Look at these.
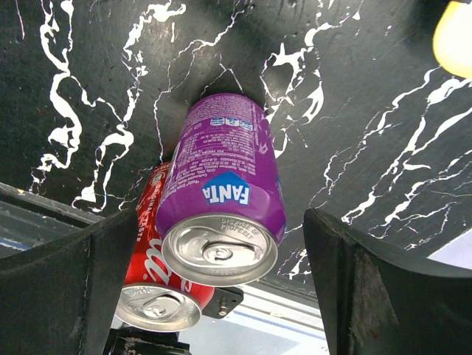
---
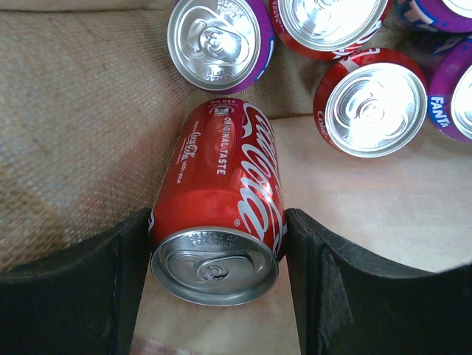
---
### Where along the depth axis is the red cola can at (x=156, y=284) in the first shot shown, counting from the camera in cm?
about 15.5 centimeters

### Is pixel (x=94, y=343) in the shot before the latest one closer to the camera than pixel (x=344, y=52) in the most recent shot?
yes

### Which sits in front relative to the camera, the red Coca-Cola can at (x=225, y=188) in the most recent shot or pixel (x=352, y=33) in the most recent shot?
the red Coca-Cola can at (x=225, y=188) in the most recent shot

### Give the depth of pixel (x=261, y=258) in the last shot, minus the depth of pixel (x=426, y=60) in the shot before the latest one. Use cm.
-7.1 centimeters

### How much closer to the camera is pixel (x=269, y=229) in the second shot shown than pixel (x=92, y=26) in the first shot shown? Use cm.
6.3 centimeters

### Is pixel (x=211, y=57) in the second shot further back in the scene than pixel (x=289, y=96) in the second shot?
no

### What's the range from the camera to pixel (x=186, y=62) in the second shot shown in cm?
about 17.0 centimeters

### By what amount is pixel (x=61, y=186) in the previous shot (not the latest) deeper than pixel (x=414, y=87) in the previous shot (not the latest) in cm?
about 6.3 centimeters

